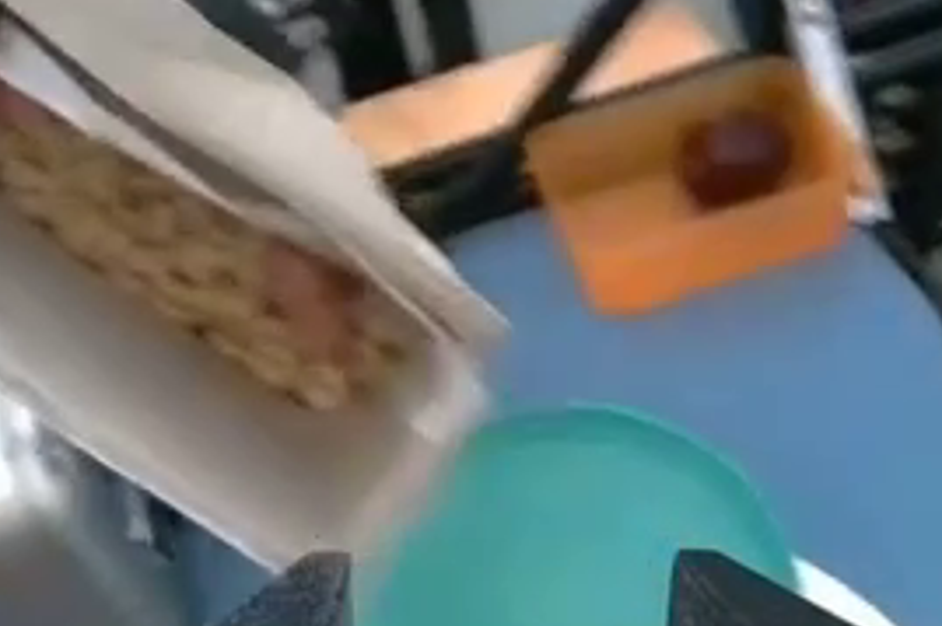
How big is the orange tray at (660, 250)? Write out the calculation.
Real span ≈ 19.9 cm
Opposite edges: (554, 230), (841, 130)
Apparent span = √((841 - 554)² + (230 - 130)²) = 304 px
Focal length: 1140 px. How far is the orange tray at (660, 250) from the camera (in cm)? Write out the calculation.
Depth = focal length × real span / apparent span = 1140 × 19.9 / 304 = 74.6 cm
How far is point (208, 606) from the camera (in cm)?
69.0
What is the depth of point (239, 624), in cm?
8.8
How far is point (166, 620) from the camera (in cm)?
64.0
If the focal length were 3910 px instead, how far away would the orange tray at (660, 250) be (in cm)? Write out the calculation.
Depth = focal length × real span / apparent span = 3910 × 19.9 / 304 = 256.0 cm
